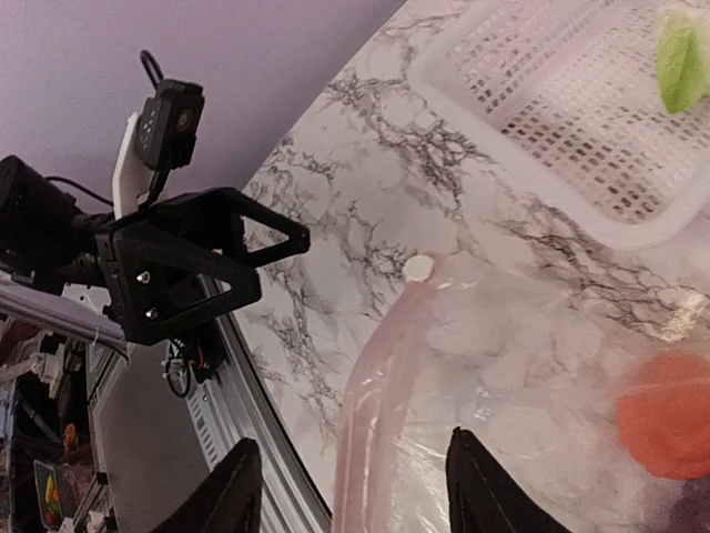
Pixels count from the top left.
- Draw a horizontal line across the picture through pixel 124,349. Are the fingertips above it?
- No.
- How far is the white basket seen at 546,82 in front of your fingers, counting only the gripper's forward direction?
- About 315 mm.
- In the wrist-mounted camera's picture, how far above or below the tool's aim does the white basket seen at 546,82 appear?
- 112 mm up.
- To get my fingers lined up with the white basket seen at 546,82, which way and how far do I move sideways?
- 209 mm to the right.
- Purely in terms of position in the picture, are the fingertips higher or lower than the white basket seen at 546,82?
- Lower.
